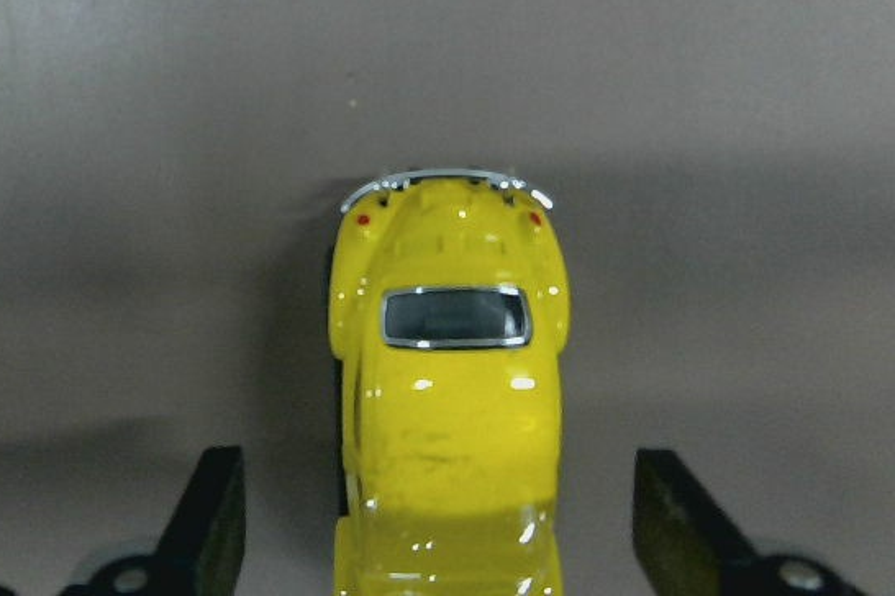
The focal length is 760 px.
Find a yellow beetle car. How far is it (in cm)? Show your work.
Pixel: (448, 308)
Edges: (340, 382), (558, 382)
Apparent span = 558 - 340 = 218 px
Real span ~ 3.8 cm
Depth = focal length * real span / apparent span = 760 * 3.8 / 218 = 13.2 cm
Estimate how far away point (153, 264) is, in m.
0.17
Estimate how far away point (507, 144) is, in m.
0.16
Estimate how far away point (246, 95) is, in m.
0.16
